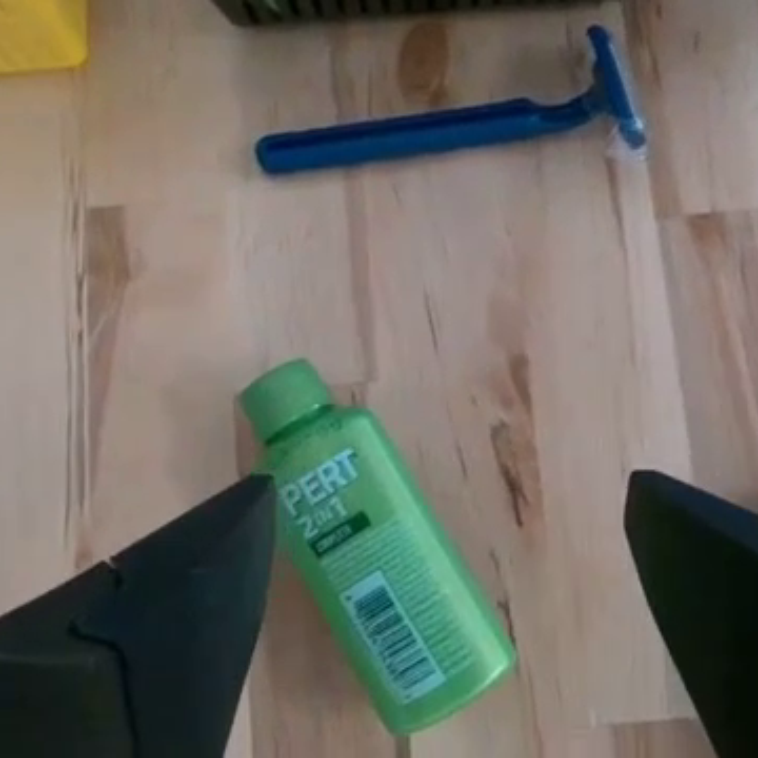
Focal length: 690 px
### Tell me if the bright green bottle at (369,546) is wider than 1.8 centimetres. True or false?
True.

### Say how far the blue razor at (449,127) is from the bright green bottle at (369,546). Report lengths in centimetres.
12.4 centimetres.

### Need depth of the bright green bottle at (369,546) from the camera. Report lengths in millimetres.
170 millimetres.

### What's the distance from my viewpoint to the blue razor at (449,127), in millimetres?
204 millimetres.

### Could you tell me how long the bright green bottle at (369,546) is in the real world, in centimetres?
9.6 centimetres.

